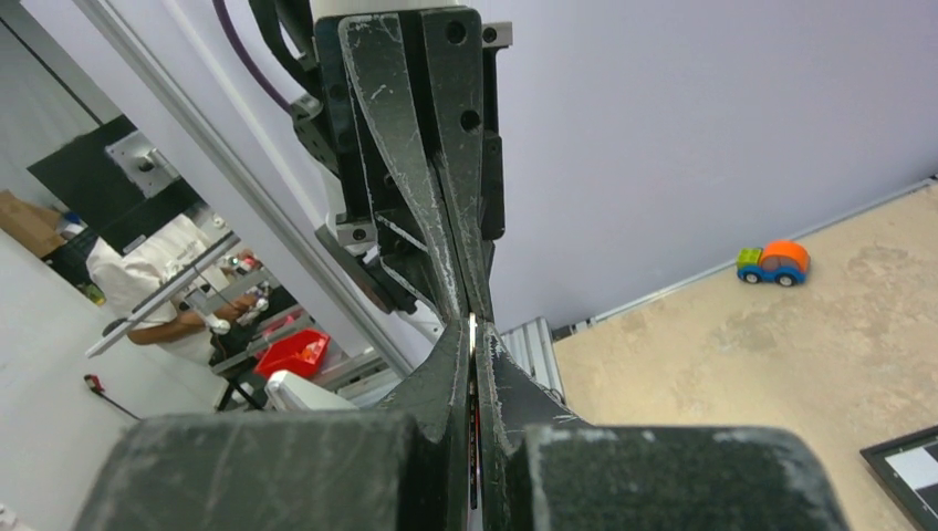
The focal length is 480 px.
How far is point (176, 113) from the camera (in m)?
0.676
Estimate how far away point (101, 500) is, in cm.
3.0
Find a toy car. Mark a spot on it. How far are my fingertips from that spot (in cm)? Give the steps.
Where the fingertips would meet: at (471, 357), depth ~ 14.8 cm
Toy car: at (777, 264), depth ~ 73.8 cm
Ahead = object depth - fingertip depth = 73.8 - 14.8 = 59.0 cm
Right of the fingertips ~ 46.5 cm
Down from the fingertips ~ -3.7 cm
Straight-line distance = sqrt(ahead**2 + right**2 + down**2) = sqrt(59.0**2 + 46.5**2 + (-3.7)**2) = 75.2 cm
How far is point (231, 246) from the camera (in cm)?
116.0
